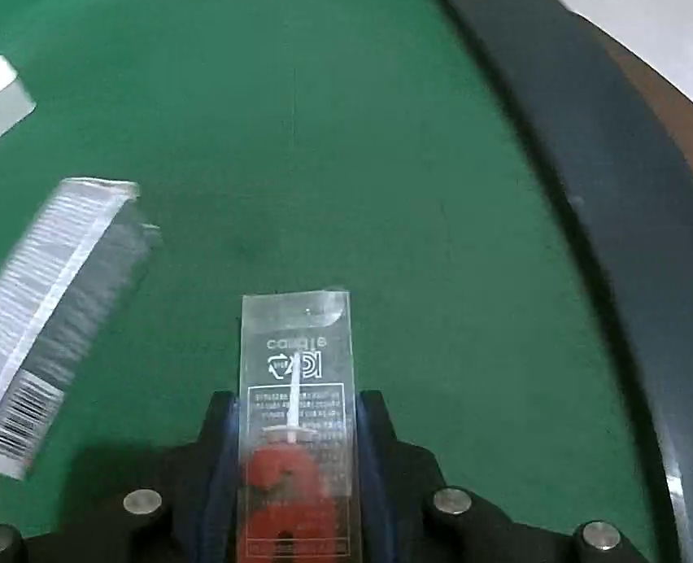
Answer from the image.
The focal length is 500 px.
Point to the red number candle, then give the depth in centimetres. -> <298, 492>, 9.9 cm
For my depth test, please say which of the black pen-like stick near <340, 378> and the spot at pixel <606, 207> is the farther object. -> Not in the image.
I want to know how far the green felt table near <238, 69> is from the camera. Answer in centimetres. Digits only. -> 20.2
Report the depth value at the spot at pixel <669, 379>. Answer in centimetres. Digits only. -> 11.7
